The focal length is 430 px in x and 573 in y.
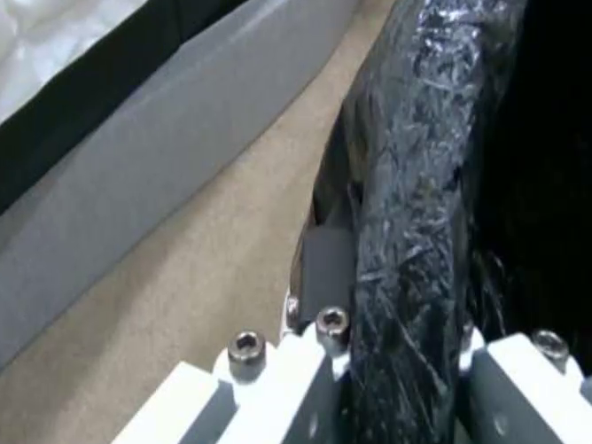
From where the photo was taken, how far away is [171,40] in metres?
0.650

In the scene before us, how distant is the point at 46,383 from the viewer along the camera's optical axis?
1.910 feet

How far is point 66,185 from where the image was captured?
1.870 feet

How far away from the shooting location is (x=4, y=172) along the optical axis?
0.477 m

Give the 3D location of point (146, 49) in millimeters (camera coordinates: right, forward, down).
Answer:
(-204, 612, -179)

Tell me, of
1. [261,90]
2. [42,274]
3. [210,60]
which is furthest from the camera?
[261,90]

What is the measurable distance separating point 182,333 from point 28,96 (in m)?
0.290

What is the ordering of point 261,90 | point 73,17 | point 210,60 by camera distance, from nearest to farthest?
point 73,17, point 210,60, point 261,90

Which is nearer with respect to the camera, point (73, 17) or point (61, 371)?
point (73, 17)

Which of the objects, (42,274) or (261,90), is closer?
(42,274)

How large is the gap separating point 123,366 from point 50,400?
0.290ft

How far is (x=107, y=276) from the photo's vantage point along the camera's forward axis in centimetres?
67.3

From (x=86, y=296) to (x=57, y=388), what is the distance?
110 millimetres

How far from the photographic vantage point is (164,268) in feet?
2.227

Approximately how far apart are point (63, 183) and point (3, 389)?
0.214m

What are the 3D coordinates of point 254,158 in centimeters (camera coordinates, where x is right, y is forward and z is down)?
(-7.4, 81.3, -8.9)

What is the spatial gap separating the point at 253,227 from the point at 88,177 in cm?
24.7

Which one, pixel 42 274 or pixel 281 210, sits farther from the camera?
pixel 281 210

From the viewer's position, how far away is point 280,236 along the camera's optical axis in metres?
0.707

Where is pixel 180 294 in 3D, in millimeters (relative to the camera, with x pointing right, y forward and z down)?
(-167, 651, 80)

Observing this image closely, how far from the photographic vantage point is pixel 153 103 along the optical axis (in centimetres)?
63.4

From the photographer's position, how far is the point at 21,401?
57.0cm
